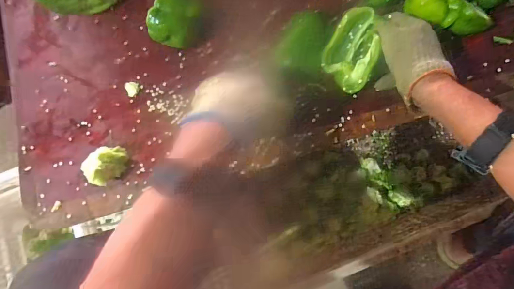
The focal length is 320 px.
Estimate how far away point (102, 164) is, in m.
0.420
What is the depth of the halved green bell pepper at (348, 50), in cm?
40.4
